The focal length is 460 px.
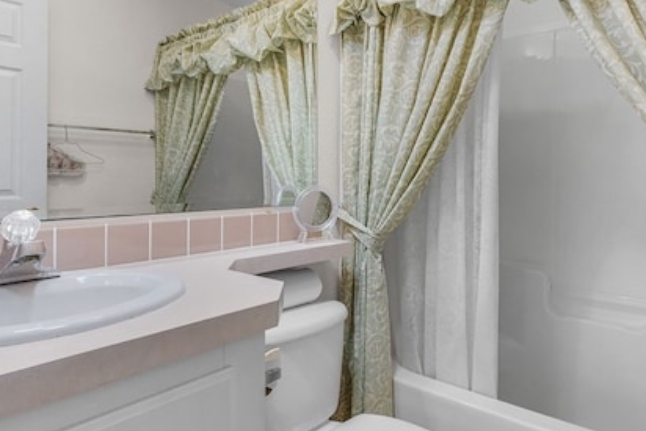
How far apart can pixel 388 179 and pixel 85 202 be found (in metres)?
0.94

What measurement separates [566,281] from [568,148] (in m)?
0.60

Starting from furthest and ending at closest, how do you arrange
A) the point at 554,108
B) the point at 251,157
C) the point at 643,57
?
1. the point at 554,108
2. the point at 251,157
3. the point at 643,57

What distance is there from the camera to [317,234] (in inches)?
67.1

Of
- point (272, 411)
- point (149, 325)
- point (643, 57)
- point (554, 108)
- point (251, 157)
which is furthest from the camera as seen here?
point (554, 108)

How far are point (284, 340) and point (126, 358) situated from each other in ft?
2.23

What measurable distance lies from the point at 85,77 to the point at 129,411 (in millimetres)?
848

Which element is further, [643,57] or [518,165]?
[518,165]

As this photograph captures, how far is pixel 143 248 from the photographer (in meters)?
1.24

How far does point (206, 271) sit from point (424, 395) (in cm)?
92

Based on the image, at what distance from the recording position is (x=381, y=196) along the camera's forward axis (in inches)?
64.7

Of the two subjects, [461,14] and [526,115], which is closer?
[461,14]

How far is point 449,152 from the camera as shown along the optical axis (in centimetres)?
161

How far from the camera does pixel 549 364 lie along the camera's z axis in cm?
204

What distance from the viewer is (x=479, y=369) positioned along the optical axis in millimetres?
1563

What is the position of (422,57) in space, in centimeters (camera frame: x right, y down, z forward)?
(34, -55, 150)

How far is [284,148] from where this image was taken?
1.65m

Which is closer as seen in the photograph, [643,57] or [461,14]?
[643,57]

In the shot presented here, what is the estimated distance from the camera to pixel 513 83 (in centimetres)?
210

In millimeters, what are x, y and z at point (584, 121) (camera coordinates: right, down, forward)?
(1165, -421, 1933)

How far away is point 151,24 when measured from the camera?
4.07 feet

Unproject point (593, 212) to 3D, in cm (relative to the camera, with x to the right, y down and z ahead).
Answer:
(120, -2, 195)

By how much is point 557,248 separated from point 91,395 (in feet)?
6.45
